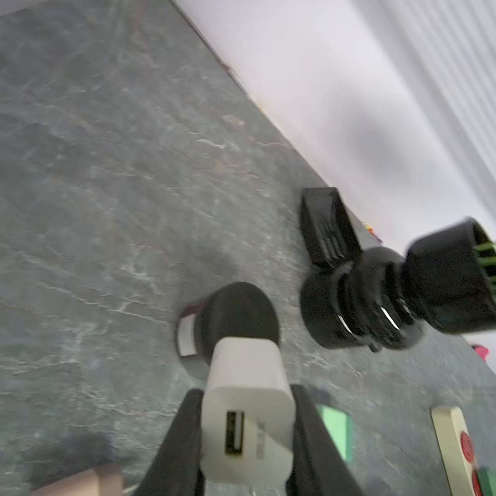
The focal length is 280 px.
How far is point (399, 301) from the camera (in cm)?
26.8
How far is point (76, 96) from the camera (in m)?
0.259
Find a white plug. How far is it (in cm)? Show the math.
Position in the image: (247, 400)
Endpoints: (201, 409), (295, 414)
Apparent size = √((295 - 201)² + (414 - 409)²) = 94 px
Actual size ≈ 2.4 cm
Distance = focal length · actual size / apparent size = 280 · 2.4 / 94 = 7.1 cm
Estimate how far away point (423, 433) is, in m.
0.412
